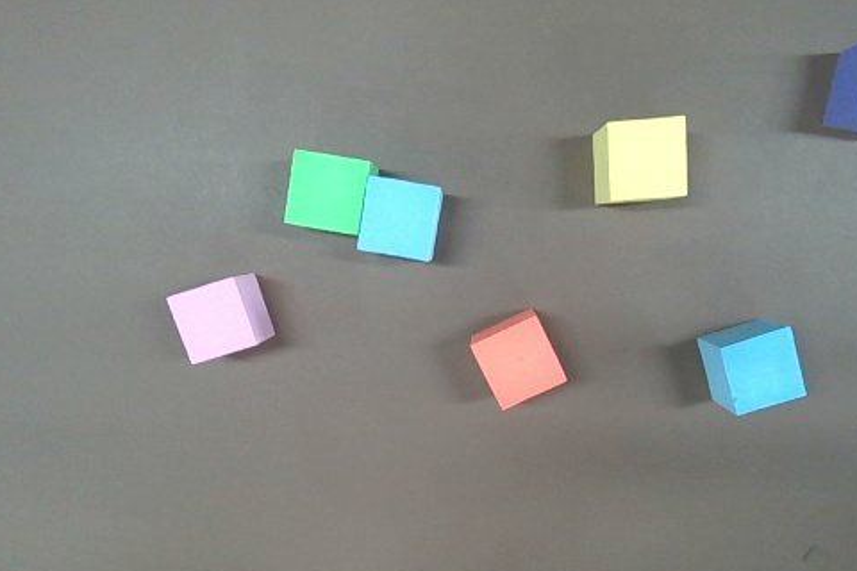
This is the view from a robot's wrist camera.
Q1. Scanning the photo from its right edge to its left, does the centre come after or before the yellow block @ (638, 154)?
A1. after

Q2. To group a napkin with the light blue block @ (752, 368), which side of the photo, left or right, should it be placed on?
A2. right

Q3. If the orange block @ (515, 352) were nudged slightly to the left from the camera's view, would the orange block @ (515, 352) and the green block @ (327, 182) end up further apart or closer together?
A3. closer together

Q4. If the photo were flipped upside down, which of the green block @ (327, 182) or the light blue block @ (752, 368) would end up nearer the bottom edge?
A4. the green block

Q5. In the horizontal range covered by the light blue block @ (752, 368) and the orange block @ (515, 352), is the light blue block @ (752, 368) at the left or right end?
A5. right

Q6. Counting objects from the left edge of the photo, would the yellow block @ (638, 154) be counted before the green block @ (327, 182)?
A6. no

